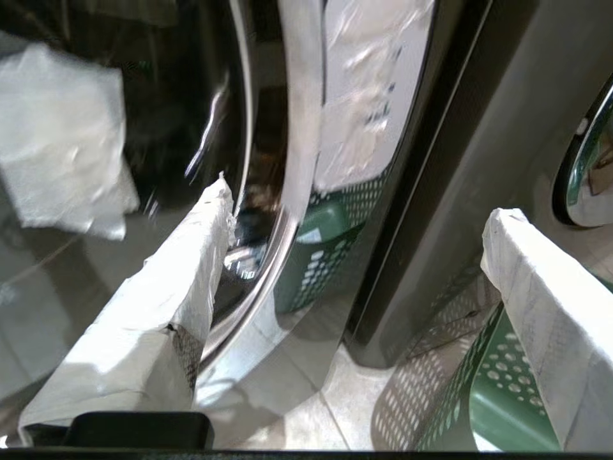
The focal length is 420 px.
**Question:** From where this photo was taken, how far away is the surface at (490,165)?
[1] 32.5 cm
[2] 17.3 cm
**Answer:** [1]

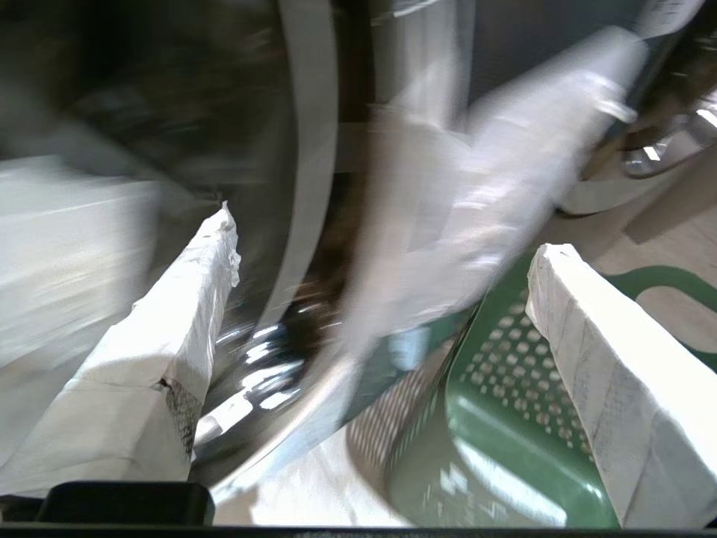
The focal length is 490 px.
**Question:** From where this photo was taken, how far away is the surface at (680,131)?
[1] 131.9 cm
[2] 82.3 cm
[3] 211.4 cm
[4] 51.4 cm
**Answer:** [4]

